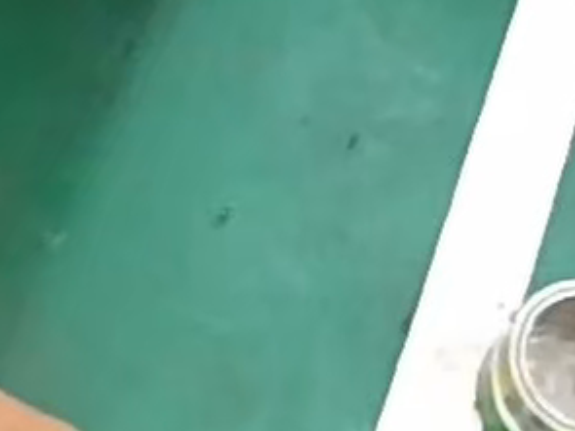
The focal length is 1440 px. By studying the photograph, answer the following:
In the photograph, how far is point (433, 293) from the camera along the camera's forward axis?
159.3 cm

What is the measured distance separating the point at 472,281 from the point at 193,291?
307 millimetres

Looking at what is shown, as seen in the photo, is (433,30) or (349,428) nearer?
(349,428)

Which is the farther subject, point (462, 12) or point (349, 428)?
point (462, 12)

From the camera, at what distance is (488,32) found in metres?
1.72

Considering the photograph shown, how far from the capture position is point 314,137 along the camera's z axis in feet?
5.26

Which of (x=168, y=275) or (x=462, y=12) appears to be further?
(x=462, y=12)

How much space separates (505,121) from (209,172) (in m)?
0.35

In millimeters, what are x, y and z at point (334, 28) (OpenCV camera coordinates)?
(54, -218, 1674)

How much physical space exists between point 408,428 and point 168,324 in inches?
10.83

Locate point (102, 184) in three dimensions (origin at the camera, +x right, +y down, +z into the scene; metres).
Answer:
(-0.209, -0.035, 1.610)

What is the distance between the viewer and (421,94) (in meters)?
1.68

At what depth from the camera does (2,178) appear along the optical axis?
161.8 cm

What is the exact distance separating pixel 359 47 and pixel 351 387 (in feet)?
1.31

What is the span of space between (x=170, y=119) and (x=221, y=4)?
0.495 ft

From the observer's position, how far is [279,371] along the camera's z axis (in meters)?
1.53

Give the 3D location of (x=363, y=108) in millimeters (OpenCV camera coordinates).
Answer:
(86, -122, 1646)

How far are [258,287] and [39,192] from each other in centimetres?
27.7

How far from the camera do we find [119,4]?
65.97 inches

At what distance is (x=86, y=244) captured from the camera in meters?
1.58

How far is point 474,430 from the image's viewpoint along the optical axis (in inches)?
59.91
